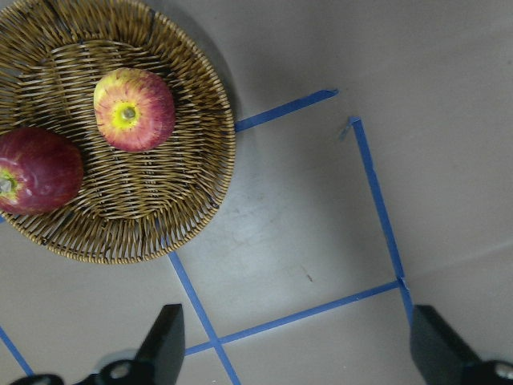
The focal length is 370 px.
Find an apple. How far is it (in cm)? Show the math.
Pixel: (132, 100)
Opposite edges: (134, 68), (134, 151)
Apparent size = 151 - 68 = 83 px
Actual size ≈ 7.0 cm
Distance from the camera = focal length × actual size / apparent size = 370 × 7.0 / 83 = 31.2 cm
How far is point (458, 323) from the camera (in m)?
0.477
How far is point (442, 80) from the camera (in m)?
0.375
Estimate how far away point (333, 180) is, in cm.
40.8
